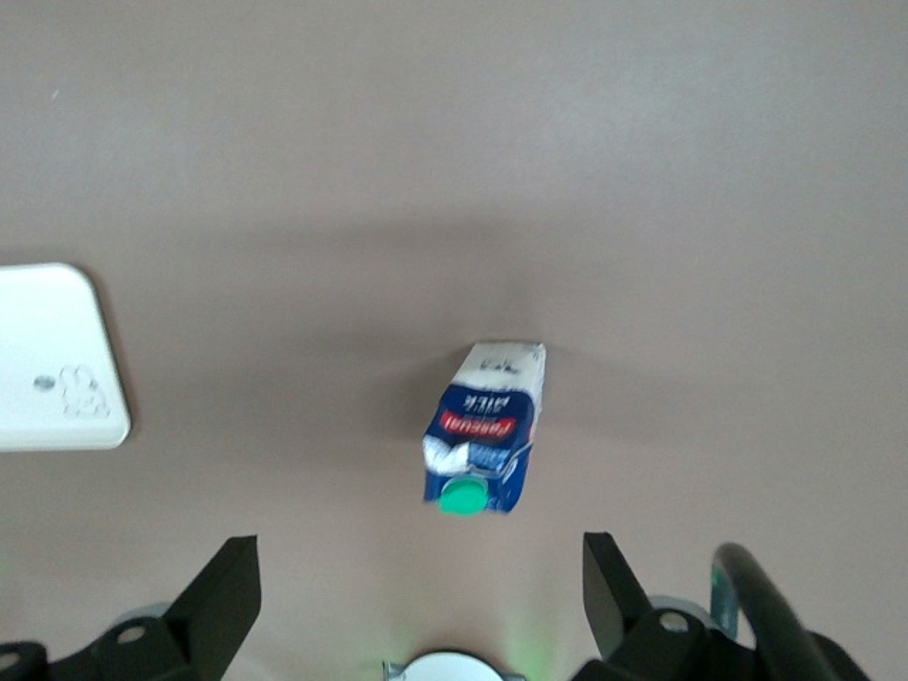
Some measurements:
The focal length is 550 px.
is the green cap at x=464, y=495 over 2 cm wide
Yes or no?

yes

At what distance from the camera does the green cap at x=464, y=495 appear?

37 cm

